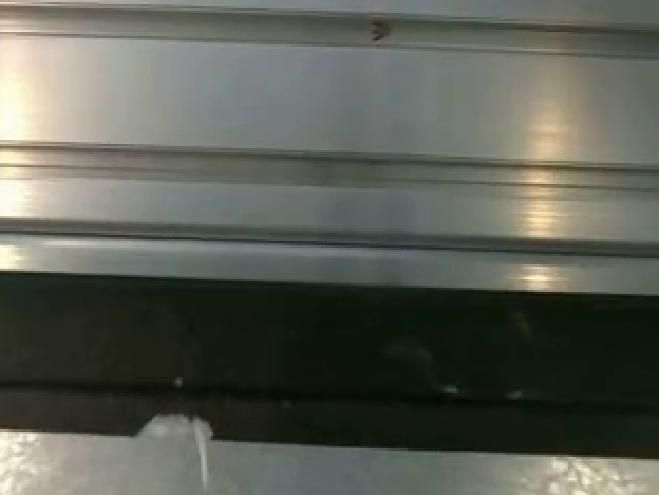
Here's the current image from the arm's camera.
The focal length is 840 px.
In terms of depth, which comes first from the camera: the spot at pixel <486, 248> or the spot at pixel <34, 413>?
The spot at pixel <34, 413> is nearer.
Estimate the camera's range to the spot at pixel <60, 237>. (Unit: cm)
The camera is 23.6 cm from the spot at pixel <60, 237>.
Is the spot at pixel <227, 77> more than 30 cm from where the picture was taken? True or false?
false
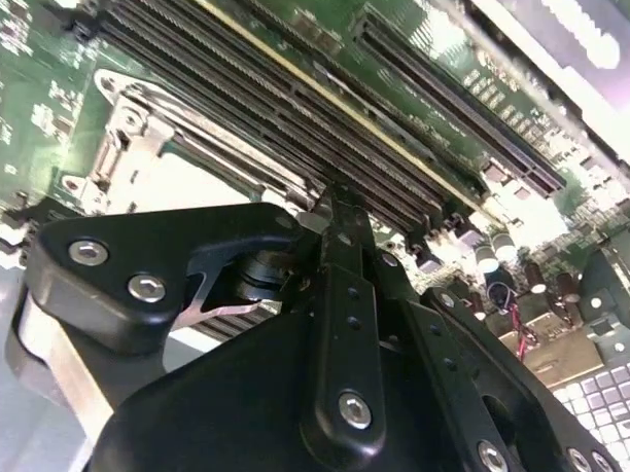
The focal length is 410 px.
In terms of depth, which comes first from the camera: the spot at pixel <544, 338> or the spot at pixel <390, 303>?
The spot at pixel <390, 303> is nearer.
Estimate the camera's range to the spot at pixel <281, 139>. (Unit: cm)
The camera is 14.7 cm from the spot at pixel <281, 139>.
Is the spot at pixel <451, 172> more than 8 cm from where the picture was taken? True or false?
true
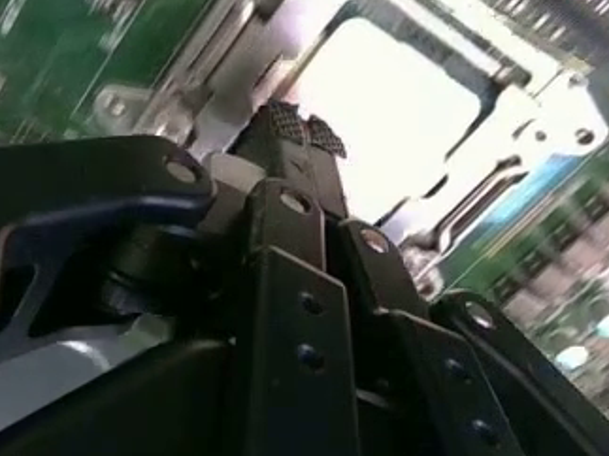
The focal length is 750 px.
In terms of depth, which comes first from the camera: the spot at pixel <65, 219> or the spot at pixel <185, 161>?
The spot at pixel <65, 219> is nearer.
Estimate the camera's range to the spot at pixel <532, 315>. (Unit: cm)
The camera is 20.7 cm from the spot at pixel <532, 315>.
Is the spot at pixel <266, 242> more than 5 cm from where the picture was taken? True or false?
true
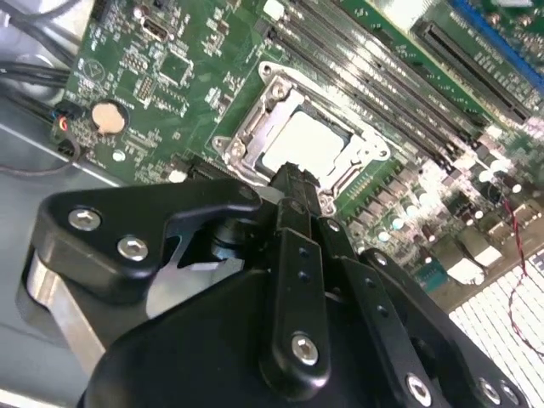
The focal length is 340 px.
In terms of depth, which comes first from the camera: the spot at pixel <308, 148> or the spot at pixel <48, 359>?
The spot at pixel <48, 359> is nearer.
Estimate the camera's range to the spot at pixel <118, 313>. (Unit: cm)
The camera is 6.7 cm from the spot at pixel <118, 313>.
Is the spot at pixel <253, 362> more than 4 cm from where the picture was taken? True or false?
true
